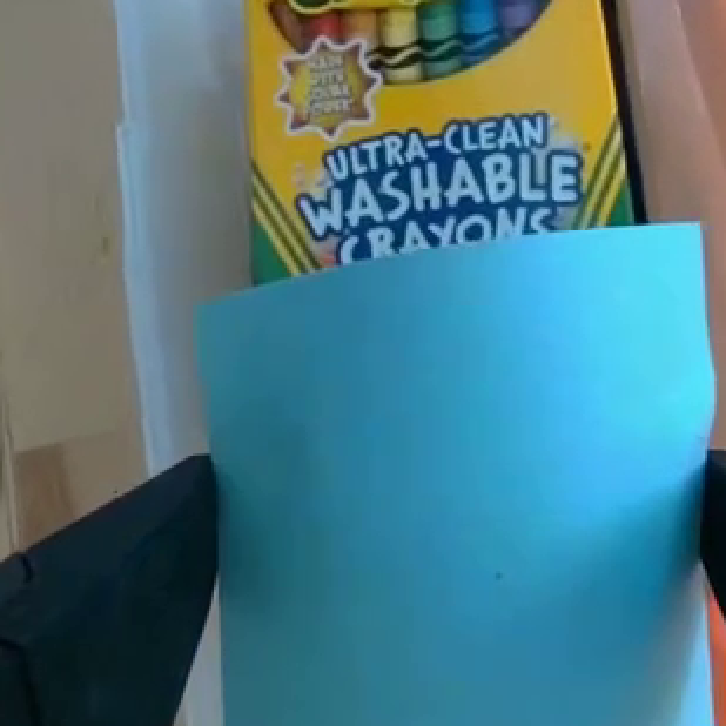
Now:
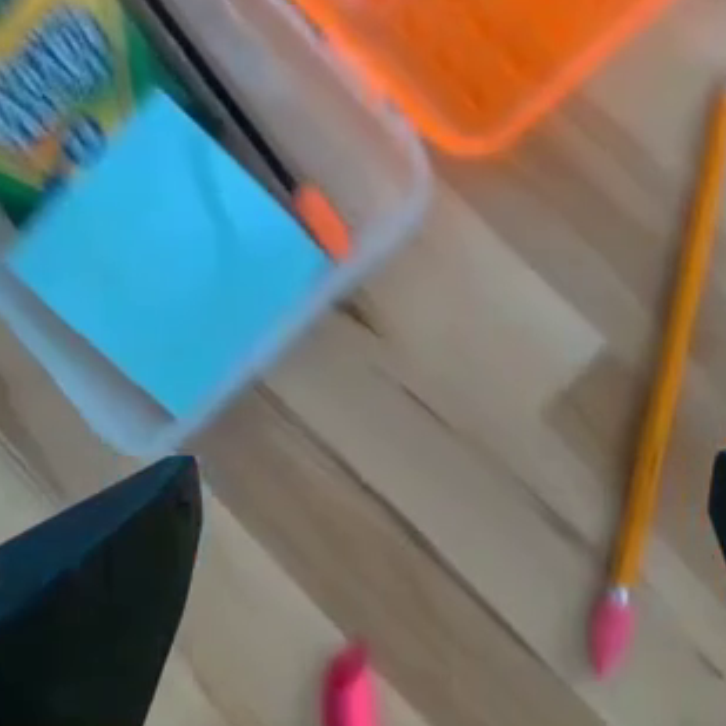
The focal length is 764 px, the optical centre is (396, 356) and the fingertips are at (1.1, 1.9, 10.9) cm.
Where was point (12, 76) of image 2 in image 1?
[396, 160]
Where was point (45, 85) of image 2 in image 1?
[438, 202]
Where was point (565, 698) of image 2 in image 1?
out of view
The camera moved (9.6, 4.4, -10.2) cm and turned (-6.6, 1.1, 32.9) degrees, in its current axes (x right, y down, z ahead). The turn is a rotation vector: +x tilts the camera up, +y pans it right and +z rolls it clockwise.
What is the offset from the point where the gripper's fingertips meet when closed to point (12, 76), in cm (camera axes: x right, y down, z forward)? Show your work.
In image 1: (396, 160)
Lens distortion: small
Without the rotation = (396, 160) rotated by (6.6, -1.1, -32.9) degrees = (246, 105)
Parallax in x = 246 - 12 = 234 px
Pixels from centre = 246 - 396 = -150 px
Depth = (focal length * move right - pixels from centre * move ahead) / parallax = (764 * 9.6 - (-150) * (-10.2)) / 234 = (7334.4 - 1530) / 234 = 5804.4 / 234 = 24.8 cm
Right of the camera ~ -12.6 cm
Down from the camera ~ -9.2 cm
Offset = (right, down, depth) - fingertips = (-12.6, -9.2, 24.8) - (1.1, 1.9, 10.9) = (-13.7, -11.1, 13.9) cm
Between the fingers? no
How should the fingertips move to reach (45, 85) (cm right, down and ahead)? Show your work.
In image 1: (438, 202)
Lens distortion: small
Without the rotation = (438, 202) rotated by (6.6, -1.1, -32.9) degrees = (307, 119)
Parallax in x = 307 - 45 = 262 px
Pixels from centre = 307 - 396 = -89 px
Depth = (focal length * move right - pixels from centre * move ahead) / parallax = (764 * 9.6 - (-89) * (-10.2)) / 262 = (7334.4 - 907.8) / 262 = 6426.6 / 262 = 24.5 cm
Right of the camera ~ -11.4 cm
Down from the camera ~ -8.8 cm
Offset = (right, down, depth) - fingertips = (-11.4, -8.8, 24.5) - (1.1, 1.9, 10.9) = (-12.5, -10.7, 13.6) cm
Between the fingers? no
